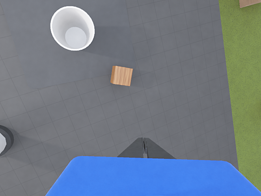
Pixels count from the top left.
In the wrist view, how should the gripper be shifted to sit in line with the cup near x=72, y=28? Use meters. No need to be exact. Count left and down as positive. [0.18, -0.19]
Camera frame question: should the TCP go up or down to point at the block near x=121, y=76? up
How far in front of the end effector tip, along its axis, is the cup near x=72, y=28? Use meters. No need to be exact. 0.30
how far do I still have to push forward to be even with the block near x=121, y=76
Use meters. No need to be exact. 0.29
